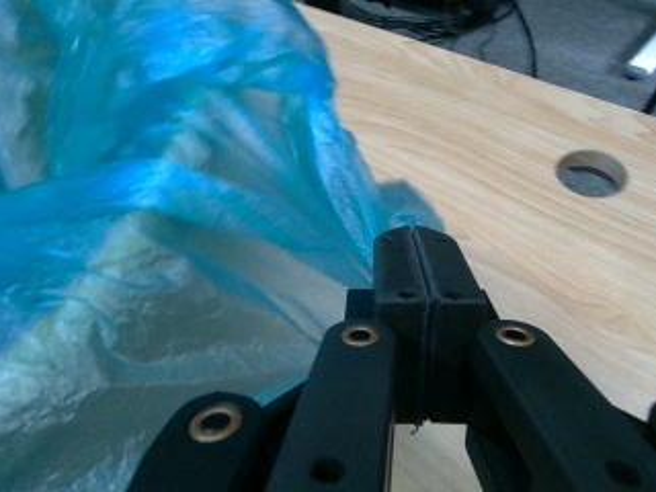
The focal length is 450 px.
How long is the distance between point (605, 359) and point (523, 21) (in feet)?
5.310

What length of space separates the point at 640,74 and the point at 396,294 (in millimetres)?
1536

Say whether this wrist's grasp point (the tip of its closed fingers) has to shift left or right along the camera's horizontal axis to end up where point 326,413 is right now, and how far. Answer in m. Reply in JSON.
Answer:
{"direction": "left", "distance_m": 0.019}

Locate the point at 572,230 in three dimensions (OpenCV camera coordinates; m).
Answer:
(0.167, -0.010, 0.290)

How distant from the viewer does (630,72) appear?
48.56 inches

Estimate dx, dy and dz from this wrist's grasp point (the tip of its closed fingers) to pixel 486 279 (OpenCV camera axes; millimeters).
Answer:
(85, 16, 170)

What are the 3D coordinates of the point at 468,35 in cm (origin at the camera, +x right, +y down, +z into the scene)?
(49.1, -73.3, 151.0)

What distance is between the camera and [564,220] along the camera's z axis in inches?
11.66

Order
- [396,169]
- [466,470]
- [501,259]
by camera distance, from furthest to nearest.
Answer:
[396,169] → [501,259] → [466,470]

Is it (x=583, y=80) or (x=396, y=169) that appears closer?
(x=396, y=169)

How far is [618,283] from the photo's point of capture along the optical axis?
0.261m

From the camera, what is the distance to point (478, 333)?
0.072 meters

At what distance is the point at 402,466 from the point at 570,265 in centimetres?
16.3

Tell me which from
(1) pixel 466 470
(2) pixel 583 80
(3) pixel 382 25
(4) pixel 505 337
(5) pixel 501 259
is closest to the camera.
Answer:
(4) pixel 505 337

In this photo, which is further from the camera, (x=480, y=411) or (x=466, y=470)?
(x=466, y=470)

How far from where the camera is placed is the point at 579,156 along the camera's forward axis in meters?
0.329

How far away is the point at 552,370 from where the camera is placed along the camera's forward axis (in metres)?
0.061

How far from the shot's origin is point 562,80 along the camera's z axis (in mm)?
1289

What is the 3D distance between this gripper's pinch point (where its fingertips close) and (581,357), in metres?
0.188

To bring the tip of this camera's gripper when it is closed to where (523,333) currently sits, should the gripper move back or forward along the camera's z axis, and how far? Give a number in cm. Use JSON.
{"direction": "back", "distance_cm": 4.1}

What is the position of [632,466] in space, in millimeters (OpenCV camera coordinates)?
(32, 23, 44)

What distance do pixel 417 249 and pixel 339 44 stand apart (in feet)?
1.435

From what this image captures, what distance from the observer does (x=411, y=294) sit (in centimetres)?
8.1

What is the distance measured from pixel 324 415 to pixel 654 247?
11.90 inches

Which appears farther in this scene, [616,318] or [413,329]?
[616,318]

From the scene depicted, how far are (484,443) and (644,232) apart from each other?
11.04 inches

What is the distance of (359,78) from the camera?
0.437m
